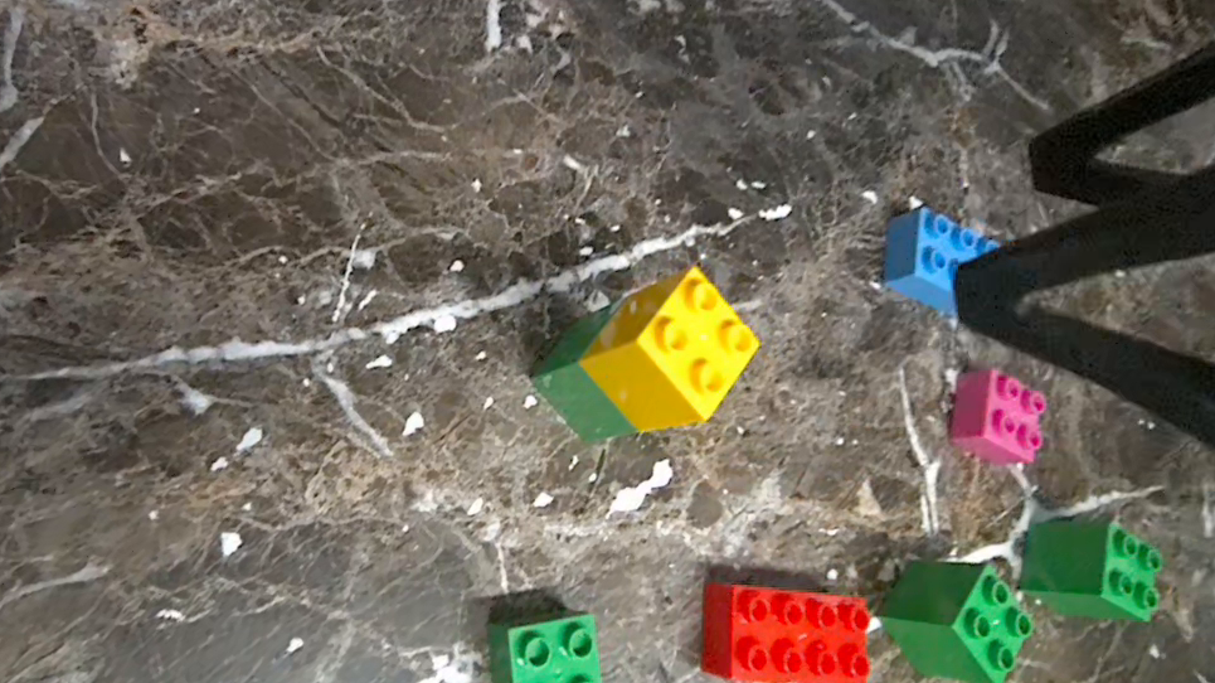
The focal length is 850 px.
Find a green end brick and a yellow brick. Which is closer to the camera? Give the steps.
Green end brick: at (548, 667), depth ~ 27.6 cm
Yellow brick: at (665, 362), depth ~ 24.4 cm
Depths: 24.4 < 27.6
Answer: yellow brick
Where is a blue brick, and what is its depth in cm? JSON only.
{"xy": [933, 241], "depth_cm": 38.7}
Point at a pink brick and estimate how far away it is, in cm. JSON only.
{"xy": [992, 425], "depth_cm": 37.8}
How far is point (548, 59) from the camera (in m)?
0.336
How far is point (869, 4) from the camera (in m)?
0.415
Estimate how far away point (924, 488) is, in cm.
37.9
